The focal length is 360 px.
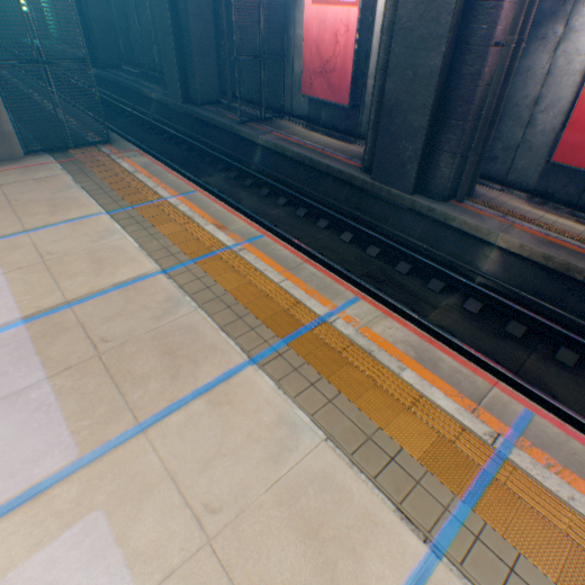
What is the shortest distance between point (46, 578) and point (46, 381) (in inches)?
91.5

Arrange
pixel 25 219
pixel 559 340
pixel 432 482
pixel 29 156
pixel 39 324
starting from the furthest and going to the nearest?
pixel 29 156
pixel 25 219
pixel 559 340
pixel 39 324
pixel 432 482

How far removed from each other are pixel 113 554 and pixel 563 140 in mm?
11514

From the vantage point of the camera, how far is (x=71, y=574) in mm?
3358

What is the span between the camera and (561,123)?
882cm

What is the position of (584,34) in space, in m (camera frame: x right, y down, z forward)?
(6.86, -6.07, 7.82)

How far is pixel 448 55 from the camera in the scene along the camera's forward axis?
809 cm

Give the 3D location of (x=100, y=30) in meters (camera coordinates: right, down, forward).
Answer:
(-13.13, -18.07, 24.93)

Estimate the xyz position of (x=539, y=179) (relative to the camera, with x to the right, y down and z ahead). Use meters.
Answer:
(7.05, -3.23, 9.73)

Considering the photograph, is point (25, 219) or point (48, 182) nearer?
point (25, 219)

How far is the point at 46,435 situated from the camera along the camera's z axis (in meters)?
4.35

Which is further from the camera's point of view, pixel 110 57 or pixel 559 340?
pixel 110 57

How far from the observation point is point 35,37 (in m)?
42.8

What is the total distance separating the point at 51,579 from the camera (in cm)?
333

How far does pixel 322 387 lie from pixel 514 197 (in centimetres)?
921

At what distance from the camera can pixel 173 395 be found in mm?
4783

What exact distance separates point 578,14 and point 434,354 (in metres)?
9.01

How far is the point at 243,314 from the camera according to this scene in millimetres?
6049

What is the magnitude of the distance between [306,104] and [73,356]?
14137 millimetres

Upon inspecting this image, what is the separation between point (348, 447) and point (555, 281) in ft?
22.6

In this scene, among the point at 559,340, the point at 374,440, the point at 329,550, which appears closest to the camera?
the point at 329,550

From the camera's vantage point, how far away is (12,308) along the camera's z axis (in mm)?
6023
